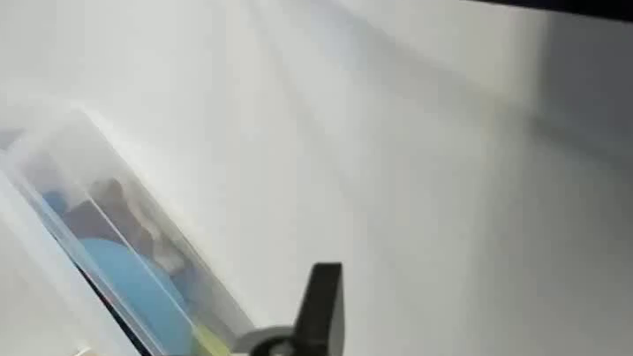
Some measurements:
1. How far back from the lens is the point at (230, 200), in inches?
18.9
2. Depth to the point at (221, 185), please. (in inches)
18.9
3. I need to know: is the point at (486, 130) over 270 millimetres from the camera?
Yep
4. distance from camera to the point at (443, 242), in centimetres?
42.9
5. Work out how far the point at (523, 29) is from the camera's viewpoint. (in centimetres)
37.9
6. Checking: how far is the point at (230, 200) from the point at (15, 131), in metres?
0.168
